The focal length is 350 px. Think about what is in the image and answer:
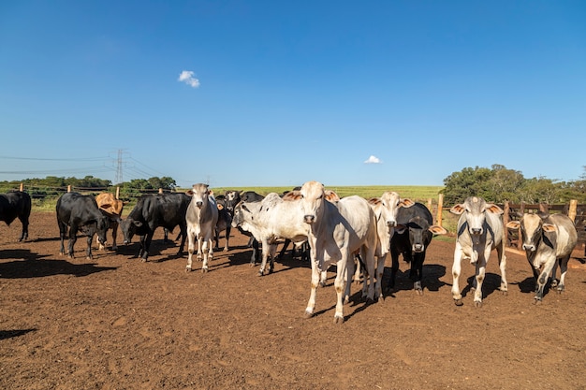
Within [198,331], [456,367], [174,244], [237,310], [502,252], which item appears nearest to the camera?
[456,367]

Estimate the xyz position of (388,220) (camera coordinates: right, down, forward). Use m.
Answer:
(2.05, 0.54, 7.43)

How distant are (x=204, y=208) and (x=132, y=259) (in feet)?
11.1

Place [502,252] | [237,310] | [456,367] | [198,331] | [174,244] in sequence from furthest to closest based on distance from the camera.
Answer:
[174,244]
[502,252]
[237,310]
[198,331]
[456,367]

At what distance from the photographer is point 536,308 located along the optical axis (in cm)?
758

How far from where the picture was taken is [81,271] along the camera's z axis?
9.42 m

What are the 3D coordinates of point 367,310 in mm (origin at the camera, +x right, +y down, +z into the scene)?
(1540, 2382, 7191)

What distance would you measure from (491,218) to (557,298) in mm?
2493

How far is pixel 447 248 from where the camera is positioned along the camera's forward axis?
54.4ft

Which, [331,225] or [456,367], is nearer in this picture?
[456,367]

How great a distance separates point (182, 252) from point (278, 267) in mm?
3951

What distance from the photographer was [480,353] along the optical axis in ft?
17.1

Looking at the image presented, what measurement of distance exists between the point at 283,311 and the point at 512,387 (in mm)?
3938

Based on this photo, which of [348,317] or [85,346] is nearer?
[85,346]

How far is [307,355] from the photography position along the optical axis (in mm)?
5027

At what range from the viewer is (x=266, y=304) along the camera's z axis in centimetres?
741

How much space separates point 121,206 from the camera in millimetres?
13281

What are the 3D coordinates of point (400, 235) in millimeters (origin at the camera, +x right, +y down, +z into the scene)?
(2732, 1026, 8859)

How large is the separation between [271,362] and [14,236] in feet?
52.0

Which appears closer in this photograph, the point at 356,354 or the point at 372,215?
the point at 356,354

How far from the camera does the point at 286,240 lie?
1228 centimetres

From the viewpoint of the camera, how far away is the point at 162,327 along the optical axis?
586 cm

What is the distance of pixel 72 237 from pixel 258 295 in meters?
7.01
